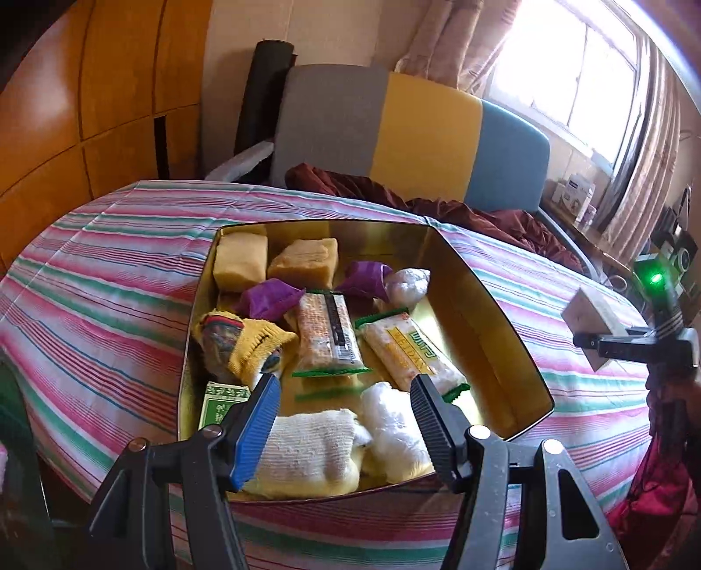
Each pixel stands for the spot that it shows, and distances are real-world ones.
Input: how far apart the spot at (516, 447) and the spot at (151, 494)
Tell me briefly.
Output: Straight line: 0.113 metres.
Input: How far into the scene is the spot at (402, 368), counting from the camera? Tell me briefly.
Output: The camera is 0.206 metres from the spot at (402, 368).
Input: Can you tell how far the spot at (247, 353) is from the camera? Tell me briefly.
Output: Its depth is about 0.175 metres.
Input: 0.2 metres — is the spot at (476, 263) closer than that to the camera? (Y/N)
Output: N
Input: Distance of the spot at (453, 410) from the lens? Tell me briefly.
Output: Its depth is about 0.086 metres.
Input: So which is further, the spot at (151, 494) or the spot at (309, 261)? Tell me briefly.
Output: The spot at (309, 261), I'd say.
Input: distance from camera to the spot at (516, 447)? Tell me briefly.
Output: It's about 0.066 metres away.
